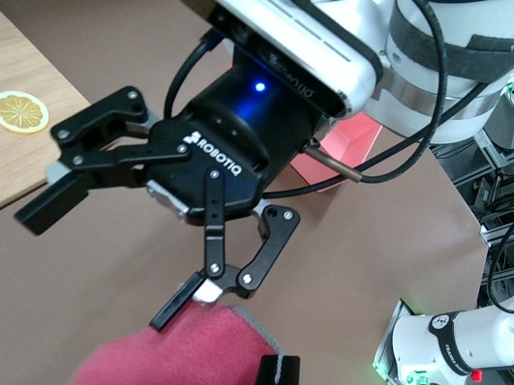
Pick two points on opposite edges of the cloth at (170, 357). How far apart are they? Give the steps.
Physical span ~ 9.9 cm
Edges: (72, 377), (266, 338)
Span in the image = sqrt((266 - 72)**2 + (377 - 338)**2) = 198 px
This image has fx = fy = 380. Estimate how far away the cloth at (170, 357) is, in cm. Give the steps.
Depth = focal length * physical span / span in the image = 380 * 9.9 / 198 = 19.0 cm
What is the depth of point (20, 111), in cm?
47.7
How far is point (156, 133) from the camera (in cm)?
22.5
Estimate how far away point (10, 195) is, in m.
0.445
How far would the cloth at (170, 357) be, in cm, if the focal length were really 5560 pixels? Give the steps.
Depth = focal length * physical span / span in the image = 5560 * 9.9 / 198 = 278.0 cm
